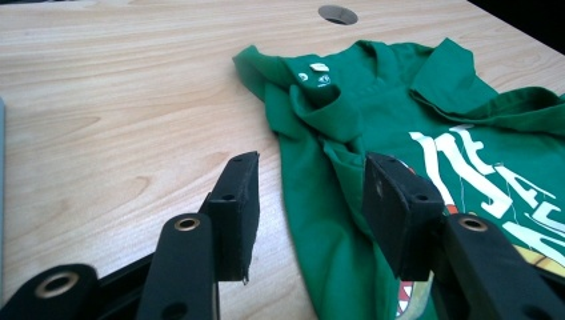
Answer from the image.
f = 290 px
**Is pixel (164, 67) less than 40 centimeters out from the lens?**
yes

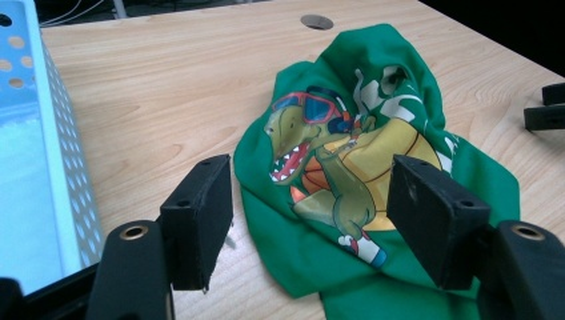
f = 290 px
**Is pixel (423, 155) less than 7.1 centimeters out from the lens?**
no

